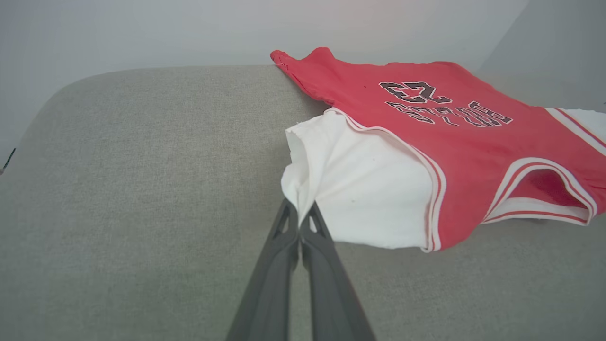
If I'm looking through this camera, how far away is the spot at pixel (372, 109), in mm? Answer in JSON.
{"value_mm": 293}

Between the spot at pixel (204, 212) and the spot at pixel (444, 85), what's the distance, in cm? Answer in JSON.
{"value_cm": 38.7}

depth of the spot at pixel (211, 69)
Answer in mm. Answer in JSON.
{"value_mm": 379}

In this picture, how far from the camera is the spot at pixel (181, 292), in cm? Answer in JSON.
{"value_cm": 18.9}

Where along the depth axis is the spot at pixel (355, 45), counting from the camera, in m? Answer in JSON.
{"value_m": 0.552}

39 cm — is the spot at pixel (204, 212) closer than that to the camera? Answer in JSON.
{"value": true}

